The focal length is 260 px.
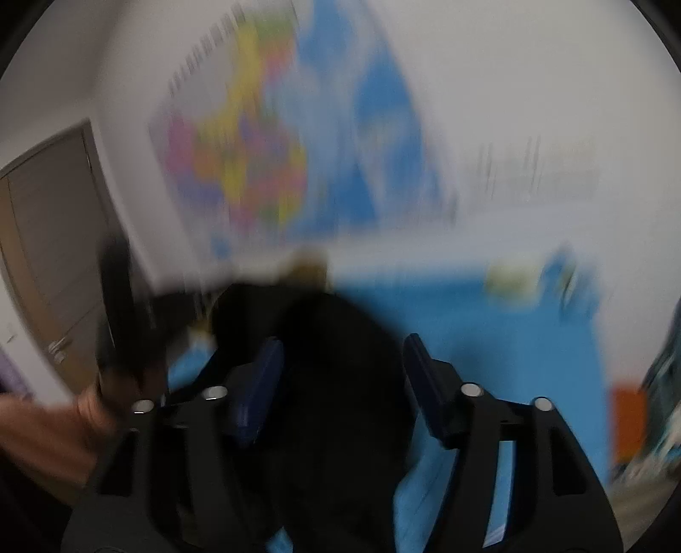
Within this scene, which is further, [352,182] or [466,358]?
[352,182]

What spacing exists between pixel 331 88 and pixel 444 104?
0.665ft

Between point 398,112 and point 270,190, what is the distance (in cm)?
35.2

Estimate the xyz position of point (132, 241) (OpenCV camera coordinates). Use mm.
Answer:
(-1326, -223, 1279)

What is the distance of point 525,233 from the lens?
1.206ft

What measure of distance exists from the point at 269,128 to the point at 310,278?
35.1 centimetres

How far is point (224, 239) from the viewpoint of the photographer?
2.599 ft

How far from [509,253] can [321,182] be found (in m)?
0.391

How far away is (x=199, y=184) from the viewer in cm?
70.4

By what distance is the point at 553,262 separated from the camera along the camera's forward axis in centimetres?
35.2

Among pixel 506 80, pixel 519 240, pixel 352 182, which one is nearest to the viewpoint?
pixel 506 80

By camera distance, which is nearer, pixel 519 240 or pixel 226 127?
pixel 519 240

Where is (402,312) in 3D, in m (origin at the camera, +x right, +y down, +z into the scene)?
(0.126, 0.072, 0.515)

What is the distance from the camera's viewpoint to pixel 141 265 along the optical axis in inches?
52.25

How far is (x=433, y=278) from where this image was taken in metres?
0.497

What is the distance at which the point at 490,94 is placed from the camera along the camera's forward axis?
276 millimetres

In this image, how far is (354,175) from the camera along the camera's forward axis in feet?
1.549

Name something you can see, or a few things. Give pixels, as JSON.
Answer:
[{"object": "black garment", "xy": [336, 383]}]
